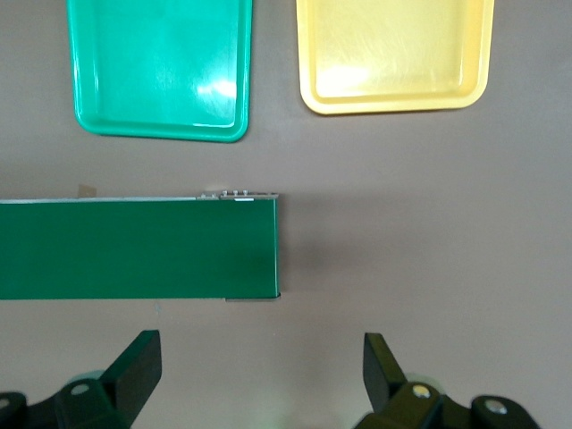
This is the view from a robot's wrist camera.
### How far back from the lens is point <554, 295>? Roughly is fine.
It's about 59 centimeters away.

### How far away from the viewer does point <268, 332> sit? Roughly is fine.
Approximately 61 centimeters.

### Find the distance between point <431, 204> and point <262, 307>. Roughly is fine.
Just about 33 centimeters.

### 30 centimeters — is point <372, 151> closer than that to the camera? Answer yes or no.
no

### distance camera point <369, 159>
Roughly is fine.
Somewhere near 54 centimeters.

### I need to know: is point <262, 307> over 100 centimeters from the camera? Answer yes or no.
no

